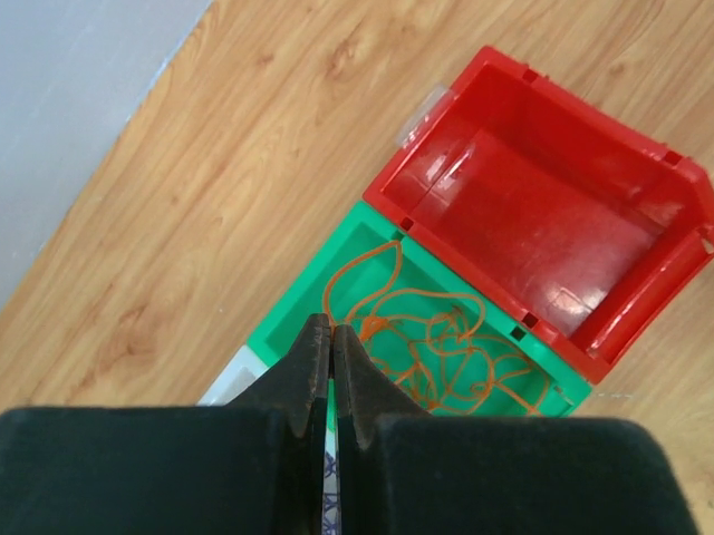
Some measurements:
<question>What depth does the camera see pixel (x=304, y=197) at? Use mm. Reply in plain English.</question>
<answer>In camera coordinates, pixel (x=304, y=197) has a depth of 400 mm.</answer>
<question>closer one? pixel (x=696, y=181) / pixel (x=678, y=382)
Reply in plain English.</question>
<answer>Checking pixel (x=696, y=181) against pixel (x=678, y=382), the one with less depth is pixel (x=696, y=181).</answer>
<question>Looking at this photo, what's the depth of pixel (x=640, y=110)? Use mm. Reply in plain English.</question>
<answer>Relative to the camera, pixel (x=640, y=110) sits at a depth of 339 mm.</answer>
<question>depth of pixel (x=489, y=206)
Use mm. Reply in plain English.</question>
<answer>Judging by eye, pixel (x=489, y=206) is 357 mm from the camera.</answer>
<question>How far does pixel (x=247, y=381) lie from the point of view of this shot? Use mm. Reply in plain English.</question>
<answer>The depth of pixel (x=247, y=381) is 315 mm.</answer>
